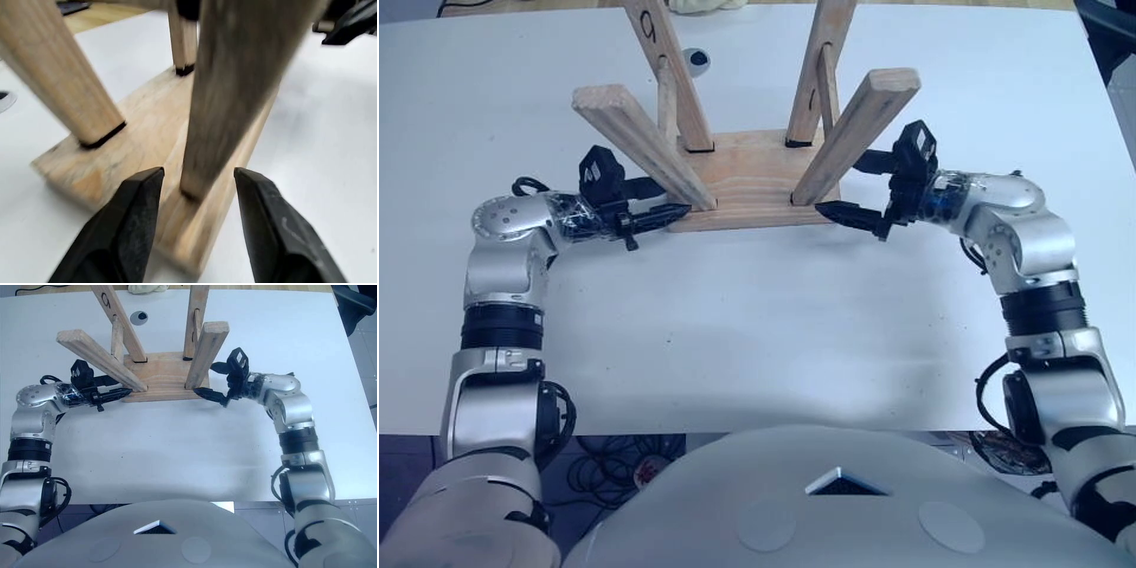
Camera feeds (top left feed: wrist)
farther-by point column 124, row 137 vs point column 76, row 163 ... 0.9 in
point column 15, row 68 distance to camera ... 3.9 in
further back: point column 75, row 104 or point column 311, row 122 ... point column 311, row 122
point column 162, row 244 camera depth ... 4.0 in
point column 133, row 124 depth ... 6.8 in
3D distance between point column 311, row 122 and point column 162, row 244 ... 8.6 in
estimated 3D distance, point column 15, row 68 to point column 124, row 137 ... 3.1 in
